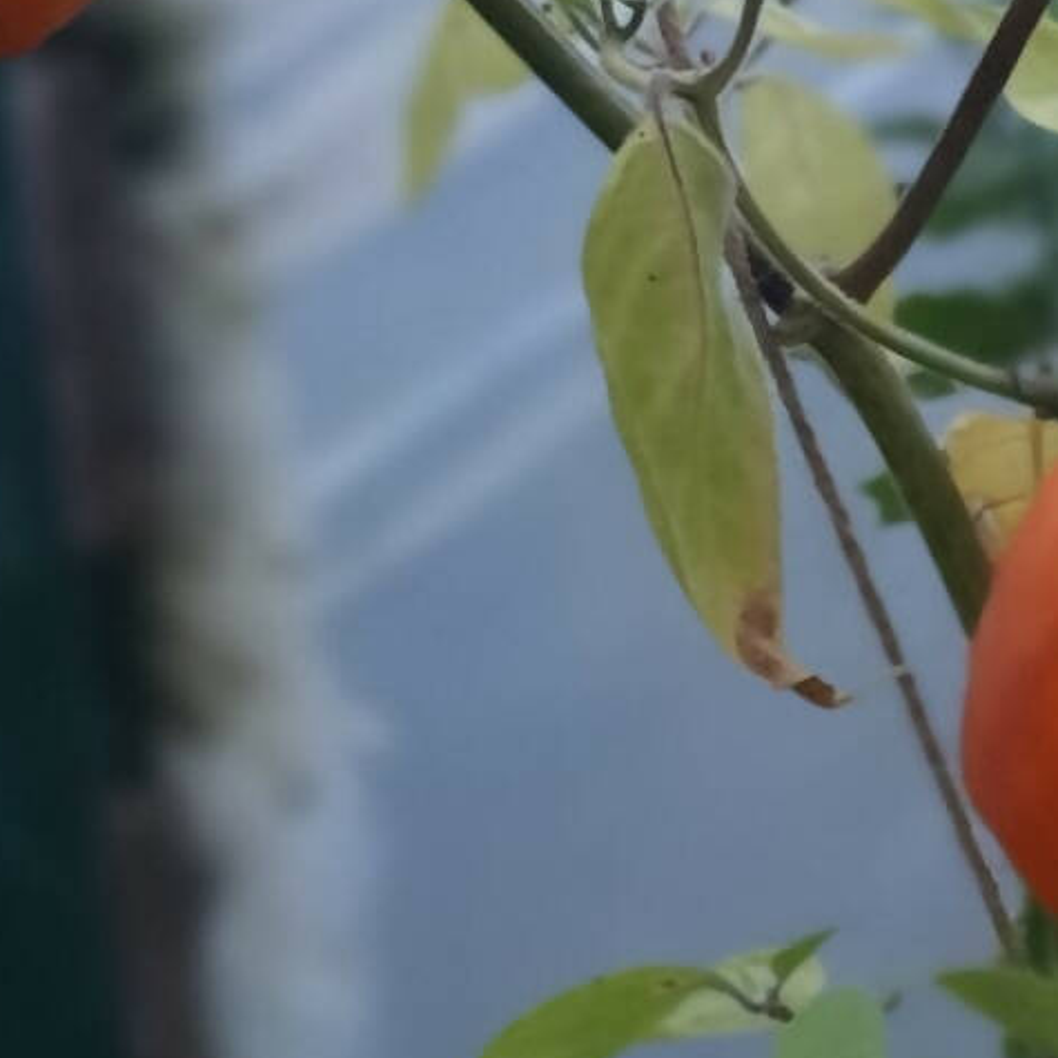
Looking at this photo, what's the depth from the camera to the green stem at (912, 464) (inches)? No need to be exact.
10 inches
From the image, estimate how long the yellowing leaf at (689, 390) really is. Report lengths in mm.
37 millimeters
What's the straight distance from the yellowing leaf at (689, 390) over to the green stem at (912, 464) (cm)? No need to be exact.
4 centimeters
